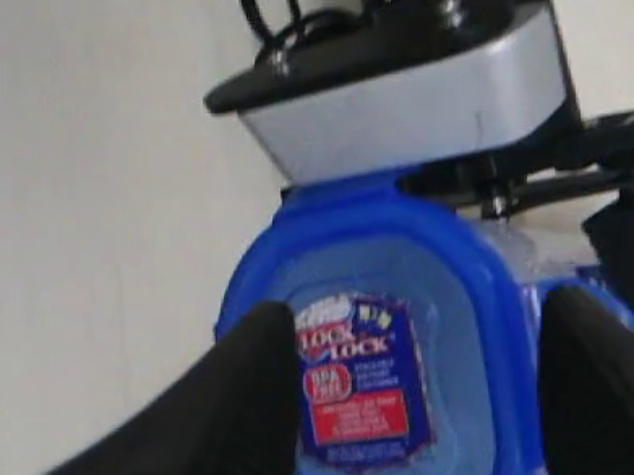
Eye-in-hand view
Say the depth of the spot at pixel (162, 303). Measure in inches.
13.8 inches.

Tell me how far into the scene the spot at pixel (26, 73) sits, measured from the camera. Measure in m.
It's roughly 0.369 metres from the lens.

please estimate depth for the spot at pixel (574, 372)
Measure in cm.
Close to 9.5 centimetres.

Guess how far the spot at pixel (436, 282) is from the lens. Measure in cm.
It's roughly 16.2 centimetres from the lens.

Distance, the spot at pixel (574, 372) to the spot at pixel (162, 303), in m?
Somewhere around 0.272 metres.

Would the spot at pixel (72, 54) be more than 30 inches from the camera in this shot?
no

